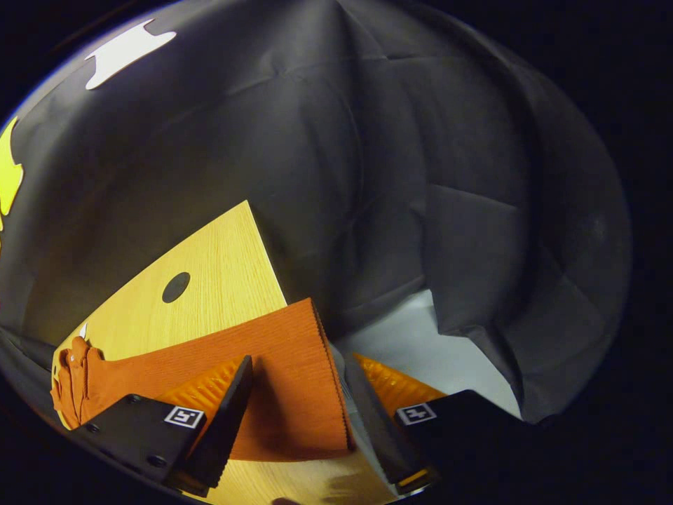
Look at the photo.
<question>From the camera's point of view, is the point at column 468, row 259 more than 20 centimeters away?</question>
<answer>yes</answer>
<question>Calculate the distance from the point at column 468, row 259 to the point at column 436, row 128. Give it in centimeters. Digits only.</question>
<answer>35.3</answer>
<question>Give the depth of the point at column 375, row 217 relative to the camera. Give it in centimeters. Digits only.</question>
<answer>48.5</answer>
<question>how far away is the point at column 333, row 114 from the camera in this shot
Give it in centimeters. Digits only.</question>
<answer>32.4</answer>
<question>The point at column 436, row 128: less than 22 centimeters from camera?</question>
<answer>no</answer>
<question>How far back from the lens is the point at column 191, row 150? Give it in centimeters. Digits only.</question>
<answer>26.4</answer>
